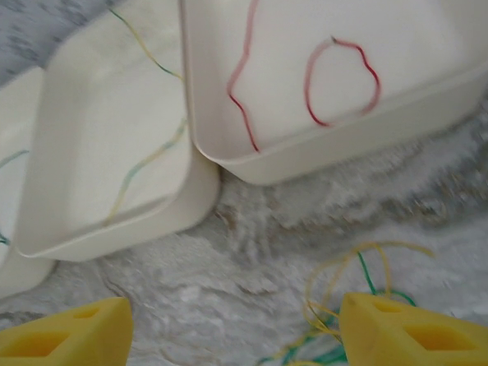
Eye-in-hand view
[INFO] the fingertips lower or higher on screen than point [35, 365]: higher
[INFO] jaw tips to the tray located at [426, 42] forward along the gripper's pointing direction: 10.6 inches
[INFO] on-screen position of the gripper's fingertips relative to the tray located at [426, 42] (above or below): below
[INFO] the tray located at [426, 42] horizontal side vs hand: right
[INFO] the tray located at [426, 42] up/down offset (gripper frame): up 2.7 inches
